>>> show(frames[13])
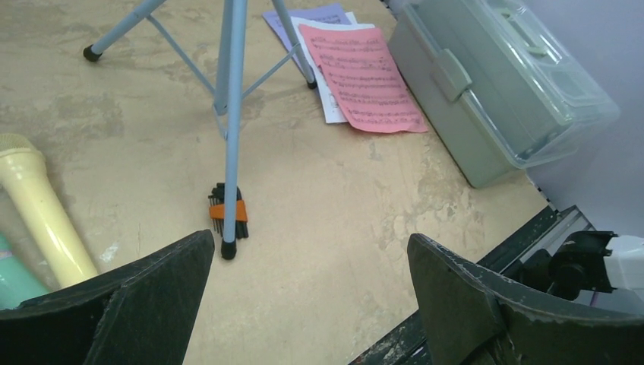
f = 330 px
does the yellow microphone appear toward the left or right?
Left
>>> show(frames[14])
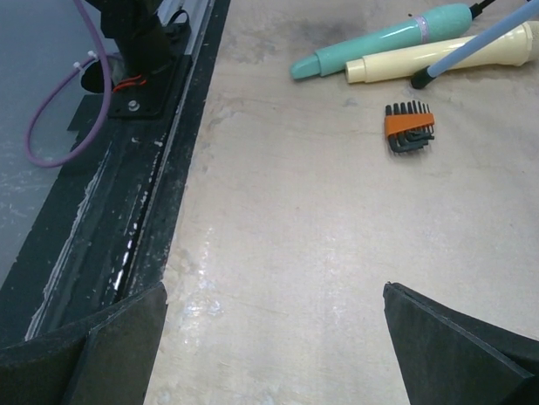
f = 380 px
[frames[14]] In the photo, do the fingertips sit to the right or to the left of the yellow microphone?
Left
